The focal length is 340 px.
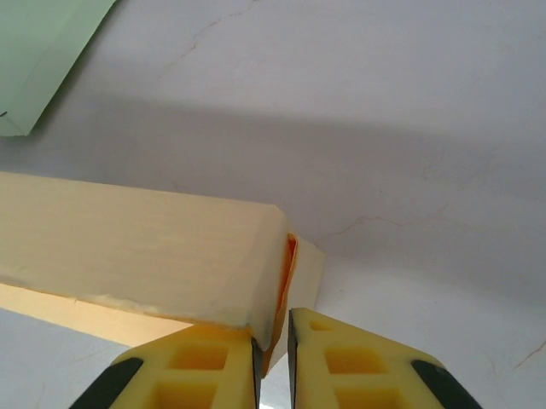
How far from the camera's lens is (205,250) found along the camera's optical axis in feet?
0.287

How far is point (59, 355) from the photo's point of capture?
221 millimetres

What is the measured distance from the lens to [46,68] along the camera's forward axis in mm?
259

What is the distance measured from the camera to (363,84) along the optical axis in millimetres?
201

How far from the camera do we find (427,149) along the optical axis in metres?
0.187

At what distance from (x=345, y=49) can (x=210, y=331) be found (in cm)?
19.1

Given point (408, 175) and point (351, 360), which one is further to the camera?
point (408, 175)

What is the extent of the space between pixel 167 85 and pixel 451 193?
0.194 metres

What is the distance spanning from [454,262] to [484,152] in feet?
0.201

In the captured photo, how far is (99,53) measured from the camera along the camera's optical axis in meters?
0.250

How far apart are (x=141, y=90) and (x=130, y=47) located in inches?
1.48

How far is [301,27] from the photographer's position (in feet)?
0.707

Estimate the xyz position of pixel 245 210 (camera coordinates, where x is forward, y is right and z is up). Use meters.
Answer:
(0.096, -0.007, -0.002)

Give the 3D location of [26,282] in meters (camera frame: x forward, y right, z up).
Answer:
(0.091, -0.067, -0.021)

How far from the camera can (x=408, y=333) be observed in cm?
17.6

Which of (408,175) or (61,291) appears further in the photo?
(408,175)

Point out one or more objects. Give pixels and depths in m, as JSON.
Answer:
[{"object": "box", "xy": [129, 243], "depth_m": 0.093}]

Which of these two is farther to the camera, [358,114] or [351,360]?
[358,114]
